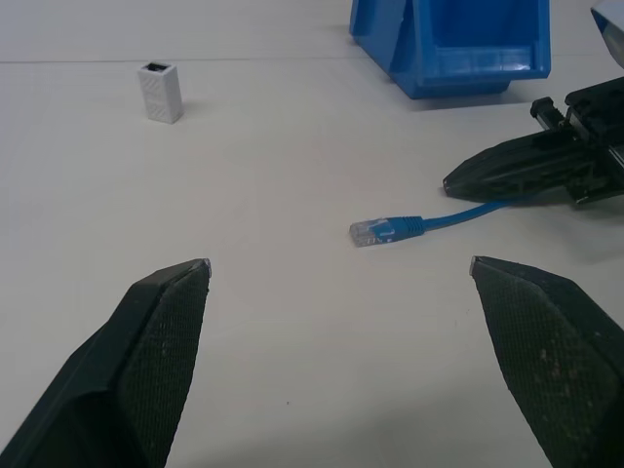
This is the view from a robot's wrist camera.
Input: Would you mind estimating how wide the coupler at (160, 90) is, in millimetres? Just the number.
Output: 23
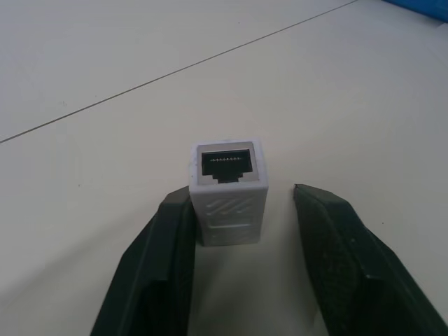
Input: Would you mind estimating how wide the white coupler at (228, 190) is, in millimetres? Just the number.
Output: 21
